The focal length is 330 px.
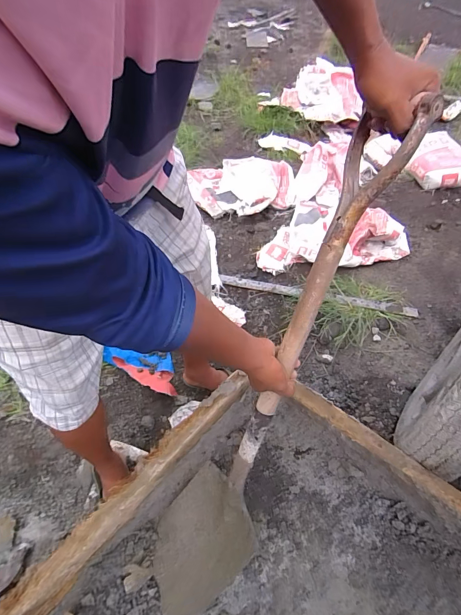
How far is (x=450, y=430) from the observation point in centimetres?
60.0

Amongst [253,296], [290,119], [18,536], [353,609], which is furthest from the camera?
[290,119]

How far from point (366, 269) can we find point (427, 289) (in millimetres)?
266

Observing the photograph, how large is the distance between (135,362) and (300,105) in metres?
2.214

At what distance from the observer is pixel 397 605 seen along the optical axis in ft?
2.014

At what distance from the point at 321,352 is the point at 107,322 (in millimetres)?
965

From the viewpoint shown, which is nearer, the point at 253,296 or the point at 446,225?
the point at 253,296

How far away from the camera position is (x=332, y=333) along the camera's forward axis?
1176 millimetres

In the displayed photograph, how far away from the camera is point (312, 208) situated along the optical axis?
1.623 m

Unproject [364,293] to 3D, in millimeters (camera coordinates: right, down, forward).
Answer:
(561, -51, 1315)

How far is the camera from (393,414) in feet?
3.215

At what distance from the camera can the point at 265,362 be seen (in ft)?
1.639

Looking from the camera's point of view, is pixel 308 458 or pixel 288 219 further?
pixel 288 219

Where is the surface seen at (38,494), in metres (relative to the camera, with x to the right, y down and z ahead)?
(-0.516, 0.514, 0.905)

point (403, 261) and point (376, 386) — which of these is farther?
point (403, 261)

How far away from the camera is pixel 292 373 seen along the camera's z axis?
0.560 meters

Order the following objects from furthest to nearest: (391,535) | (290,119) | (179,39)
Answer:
(290,119) → (391,535) → (179,39)

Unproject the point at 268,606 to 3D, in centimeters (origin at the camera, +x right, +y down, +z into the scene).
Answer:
(8.3, 63.0, 63.4)

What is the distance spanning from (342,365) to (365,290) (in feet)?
1.243

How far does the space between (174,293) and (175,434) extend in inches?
19.88

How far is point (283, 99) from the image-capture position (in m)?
2.509

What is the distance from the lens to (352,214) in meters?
0.476

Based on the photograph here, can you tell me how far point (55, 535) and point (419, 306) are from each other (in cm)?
141.1
